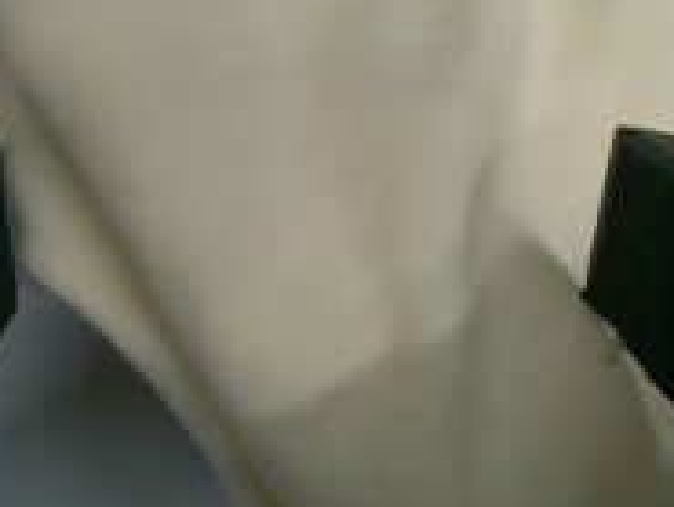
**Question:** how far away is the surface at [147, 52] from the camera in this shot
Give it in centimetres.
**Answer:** 8.4cm.

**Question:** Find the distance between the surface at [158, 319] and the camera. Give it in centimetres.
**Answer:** 8.4cm.

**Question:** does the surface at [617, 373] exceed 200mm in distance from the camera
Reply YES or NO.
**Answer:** NO.

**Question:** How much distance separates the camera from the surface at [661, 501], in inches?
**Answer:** 3.2in.

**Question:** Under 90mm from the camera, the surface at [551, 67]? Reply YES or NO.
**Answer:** NO.

